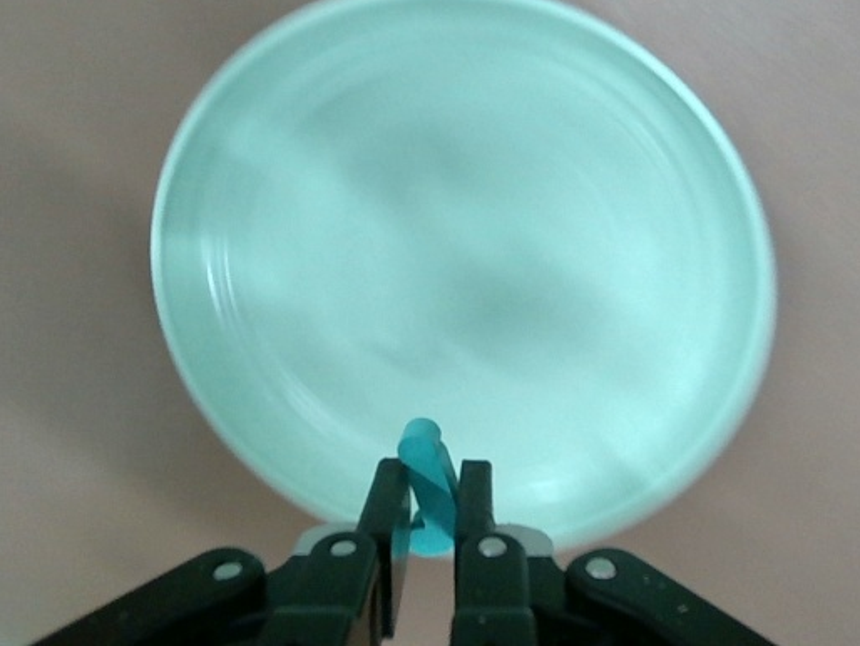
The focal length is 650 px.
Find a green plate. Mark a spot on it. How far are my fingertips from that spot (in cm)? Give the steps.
Where the fingertips would meet: pixel (433, 496), depth ≈ 16.4 cm
Green plate: pixel (447, 206), depth ≈ 21.8 cm
Ahead = object depth - fingertip depth = 21.8 - 16.4 = 5.4 cm
Right of the fingertips ≈ 0.2 cm
Down from the fingertips ≈ -7.7 cm
Total distance = √(ahead² + right² + down²) = √(5.4² + 0.2² + (-7.7)²) = 9.4 cm
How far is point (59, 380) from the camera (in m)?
0.267
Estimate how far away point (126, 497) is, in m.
0.287
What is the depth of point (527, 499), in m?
0.245
